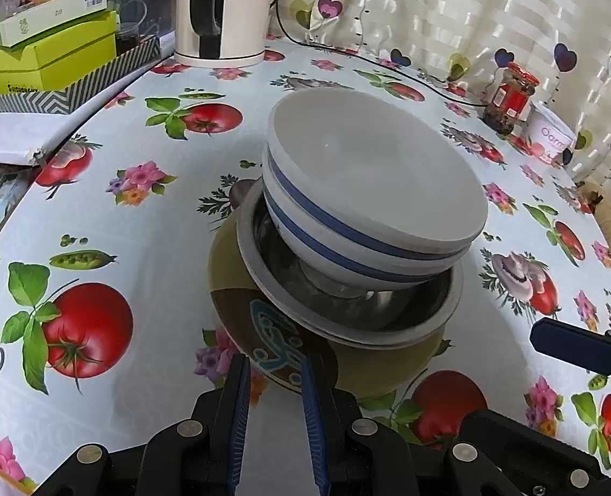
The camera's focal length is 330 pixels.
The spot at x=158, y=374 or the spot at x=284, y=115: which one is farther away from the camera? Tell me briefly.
The spot at x=158, y=374, I'd say.
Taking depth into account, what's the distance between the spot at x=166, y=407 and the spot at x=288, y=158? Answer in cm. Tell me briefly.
The distance is about 14.3 cm.
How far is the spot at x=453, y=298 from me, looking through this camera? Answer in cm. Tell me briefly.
Maybe 16.4 cm.
